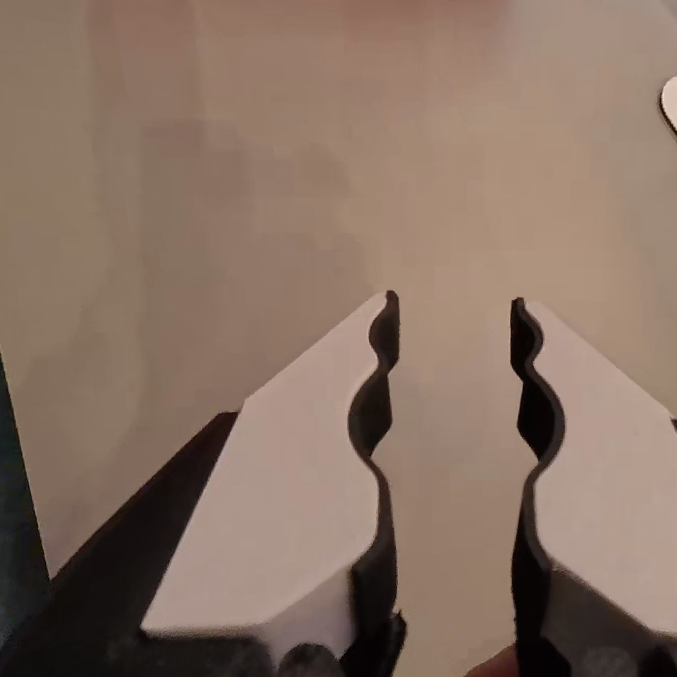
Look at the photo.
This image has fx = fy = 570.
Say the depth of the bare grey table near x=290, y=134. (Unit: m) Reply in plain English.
Relative to the camera, the bare grey table near x=290, y=134 sits at a depth of 0.339 m.
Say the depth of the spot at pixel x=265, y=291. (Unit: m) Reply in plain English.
Relative to the camera, the spot at pixel x=265, y=291 sits at a depth of 0.298 m.
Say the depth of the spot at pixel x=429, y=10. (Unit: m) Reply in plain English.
Relative to the camera, the spot at pixel x=429, y=10 sits at a depth of 0.387 m.
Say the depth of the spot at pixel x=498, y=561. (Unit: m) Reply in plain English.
Relative to the camera, the spot at pixel x=498, y=561 sits at a depth of 0.247 m.
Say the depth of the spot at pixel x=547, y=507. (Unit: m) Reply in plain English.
Relative to the camera, the spot at pixel x=547, y=507 sits at a depth of 0.072 m.
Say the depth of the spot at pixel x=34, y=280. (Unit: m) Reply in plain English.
Relative to the camera, the spot at pixel x=34, y=280 sits at a depth of 0.296 m.
